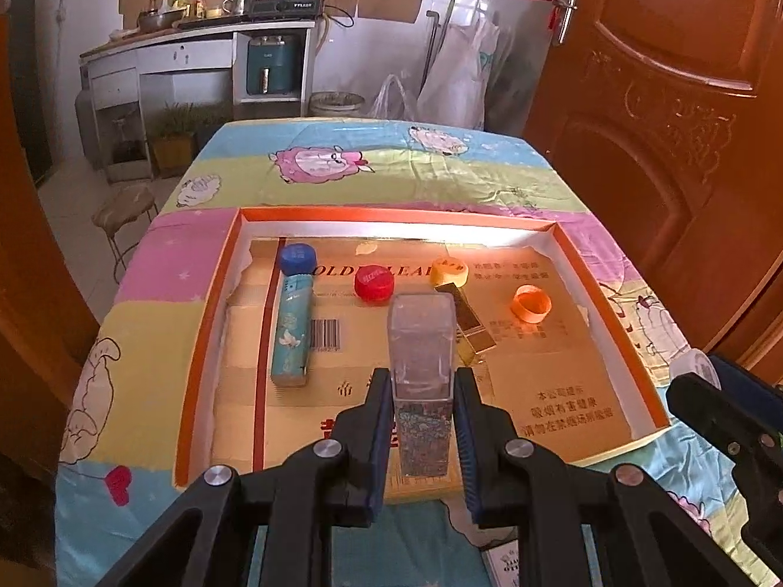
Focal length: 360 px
Operator: Which horizontal direction in the frame leads the red cap near (374, 284) to the orange cap near (531, 305)?
Robot: right
Operator: Is the red cap near (374, 284) too wide for the fingers, given they open to 1.3 cm?
Robot: yes
